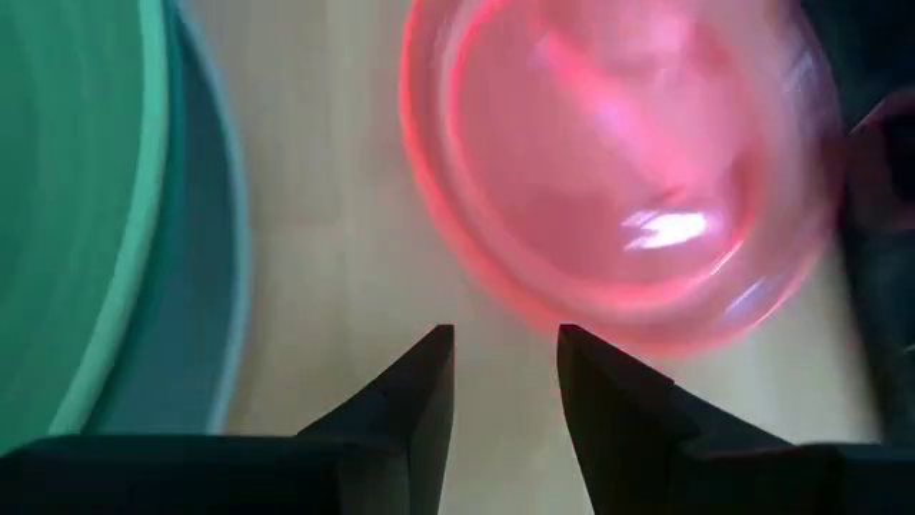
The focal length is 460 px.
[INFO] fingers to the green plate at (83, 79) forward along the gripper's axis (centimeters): 2.8
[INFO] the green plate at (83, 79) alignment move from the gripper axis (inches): left 4.2; up 2.3
